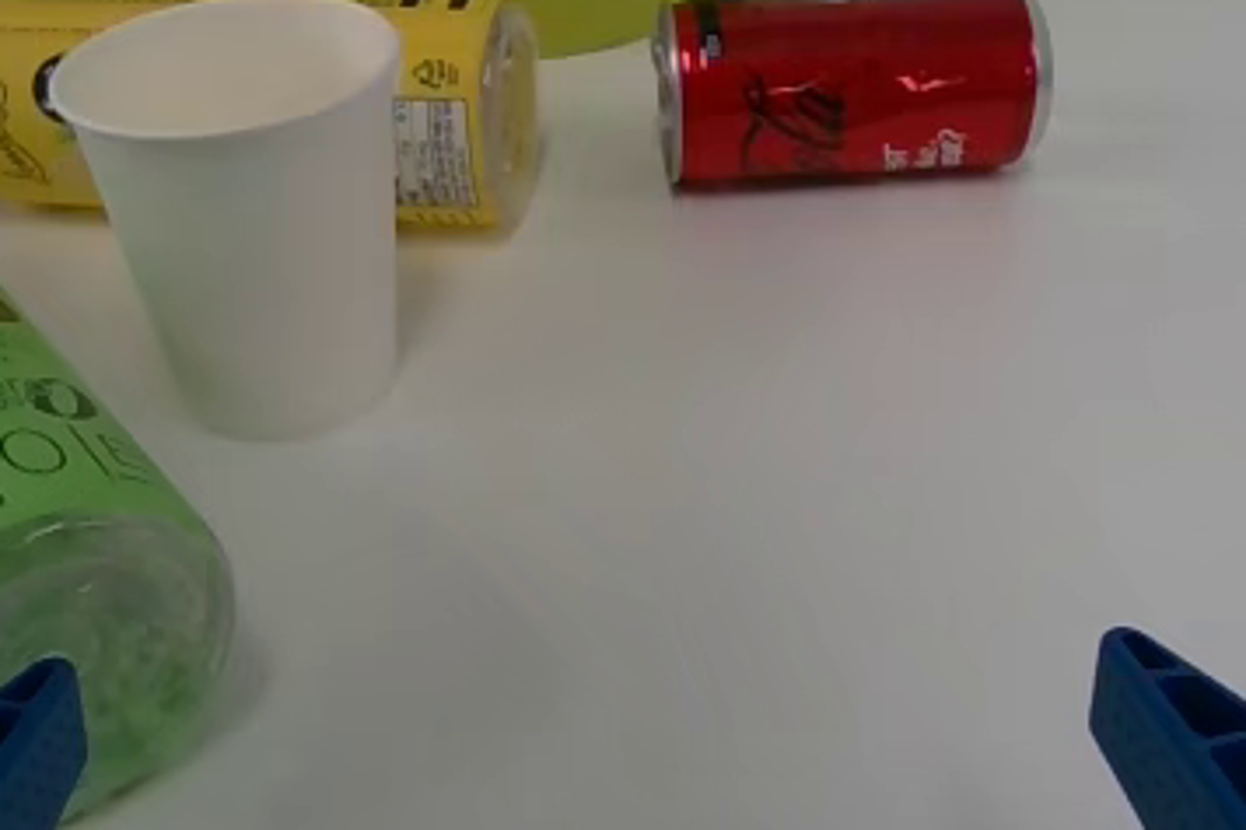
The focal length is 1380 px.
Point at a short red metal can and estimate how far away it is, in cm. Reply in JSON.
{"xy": [852, 78], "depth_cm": 37.1}
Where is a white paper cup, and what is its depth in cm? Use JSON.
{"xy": [257, 204], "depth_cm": 26.7}
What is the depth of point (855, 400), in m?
0.313
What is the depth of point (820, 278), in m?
0.358
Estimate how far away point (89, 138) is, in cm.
26.5
